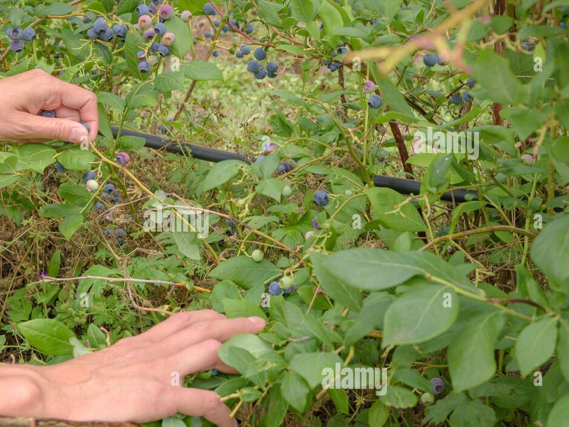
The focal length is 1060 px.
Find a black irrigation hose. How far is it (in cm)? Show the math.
Location: (221, 154)
Opposite edges: (113, 135), (475, 198)
Size in pixels = √((475 - 113)² + (198 - 135)²) = 367 px
Real size ≈ 38.4 cm
Depth = focal length × real size / size in pixels = 1060 × 38.4 / 367 = 110.9 cm
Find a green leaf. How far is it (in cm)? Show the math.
Location: (474, 351)
Opposite edges: (458, 390), (493, 311)
Size in pixels = √((493 - 458)² + (390 - 311)²) = 86 px
Real size ≈ 5.2 cm
Depth = focal length × real size / size in pixels = 1060 × 5.2 / 86 = 64.1 cm
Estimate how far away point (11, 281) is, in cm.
119.9
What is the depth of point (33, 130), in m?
0.885
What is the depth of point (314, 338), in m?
0.704
